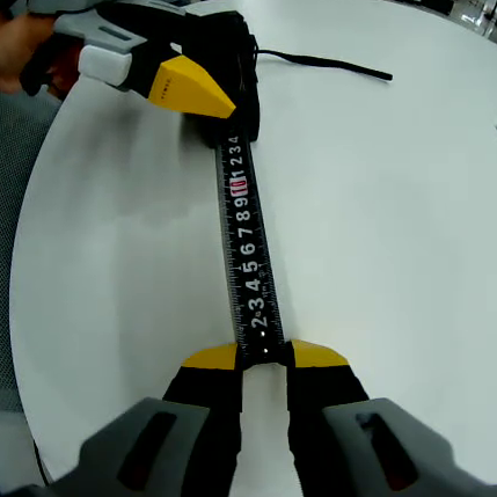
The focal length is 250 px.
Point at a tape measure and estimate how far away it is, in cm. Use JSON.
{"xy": [255, 311], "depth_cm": 11.2}
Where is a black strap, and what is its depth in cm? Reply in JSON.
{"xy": [301, 59], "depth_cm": 20.5}
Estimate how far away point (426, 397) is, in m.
0.103
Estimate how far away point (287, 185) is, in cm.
15.8
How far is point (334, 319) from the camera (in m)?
0.127
